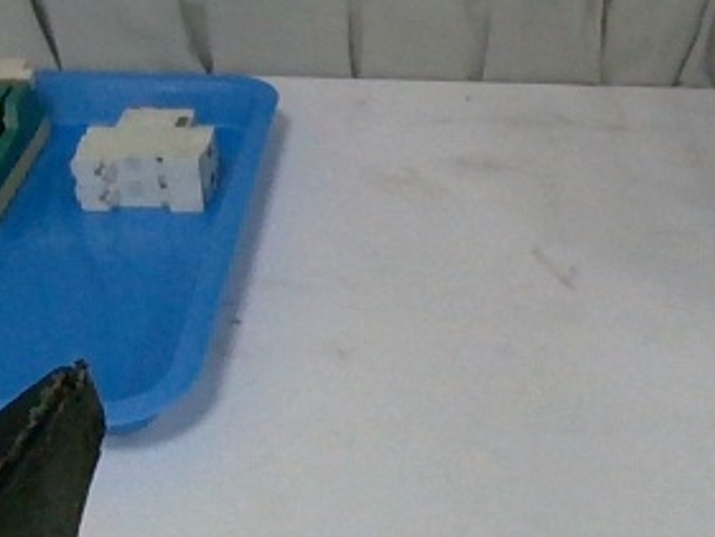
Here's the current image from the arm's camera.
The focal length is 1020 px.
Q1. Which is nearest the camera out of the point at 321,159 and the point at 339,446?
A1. the point at 339,446

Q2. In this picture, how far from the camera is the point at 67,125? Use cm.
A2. approx. 69.4 centimetres

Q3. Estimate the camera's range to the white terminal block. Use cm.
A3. approx. 59.7 centimetres

